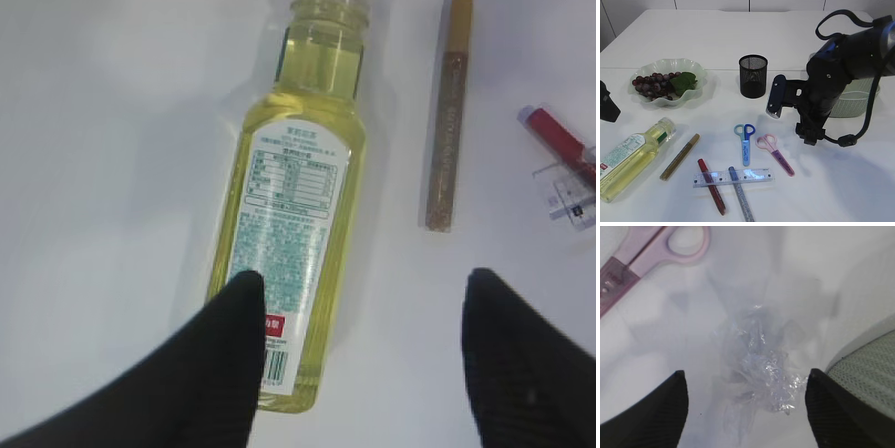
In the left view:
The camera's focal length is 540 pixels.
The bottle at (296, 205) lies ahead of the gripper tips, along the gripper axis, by 11.5 cm.
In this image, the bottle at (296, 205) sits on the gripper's left.
